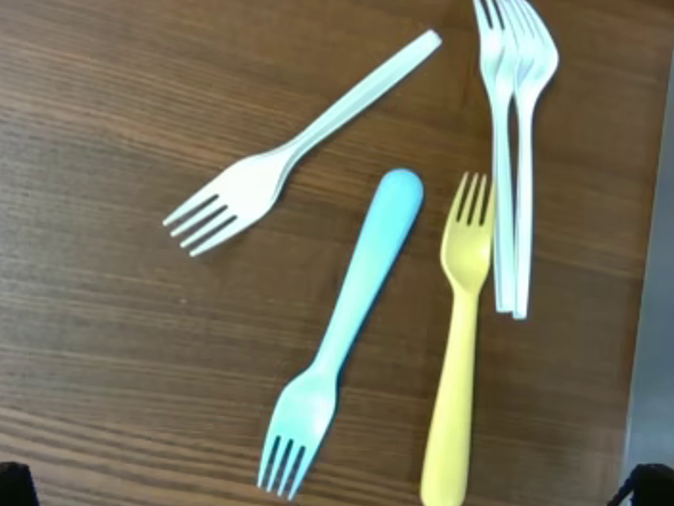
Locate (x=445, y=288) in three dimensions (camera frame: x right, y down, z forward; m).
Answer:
(0.052, 0.017, 0.301)

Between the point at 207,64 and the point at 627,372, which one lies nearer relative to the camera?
the point at 207,64

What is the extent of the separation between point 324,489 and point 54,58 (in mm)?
228

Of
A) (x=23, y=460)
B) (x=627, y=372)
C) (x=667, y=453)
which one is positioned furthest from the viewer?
(x=627, y=372)

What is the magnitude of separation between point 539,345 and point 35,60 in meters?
0.270

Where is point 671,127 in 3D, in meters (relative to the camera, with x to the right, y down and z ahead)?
(0.178, -0.067, 0.332)

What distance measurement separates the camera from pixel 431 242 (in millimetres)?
302

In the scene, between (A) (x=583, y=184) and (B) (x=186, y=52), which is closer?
(B) (x=186, y=52)

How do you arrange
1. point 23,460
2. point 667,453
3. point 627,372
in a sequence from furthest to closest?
1. point 627,372
2. point 667,453
3. point 23,460

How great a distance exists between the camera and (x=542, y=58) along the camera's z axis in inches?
12.28

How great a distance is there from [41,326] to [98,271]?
3.3 centimetres

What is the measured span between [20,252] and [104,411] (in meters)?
0.077

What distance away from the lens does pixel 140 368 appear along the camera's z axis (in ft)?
0.880

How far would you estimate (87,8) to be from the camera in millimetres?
284

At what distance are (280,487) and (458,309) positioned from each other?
0.116 metres

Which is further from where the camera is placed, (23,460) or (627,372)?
(627,372)

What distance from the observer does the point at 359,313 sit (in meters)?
0.287

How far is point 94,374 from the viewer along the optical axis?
0.867ft

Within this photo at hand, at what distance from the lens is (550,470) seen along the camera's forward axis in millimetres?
300

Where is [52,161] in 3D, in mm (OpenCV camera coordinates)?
(-124, -40, 272)

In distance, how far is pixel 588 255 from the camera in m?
0.319

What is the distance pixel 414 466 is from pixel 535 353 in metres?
0.082

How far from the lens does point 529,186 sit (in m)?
0.313
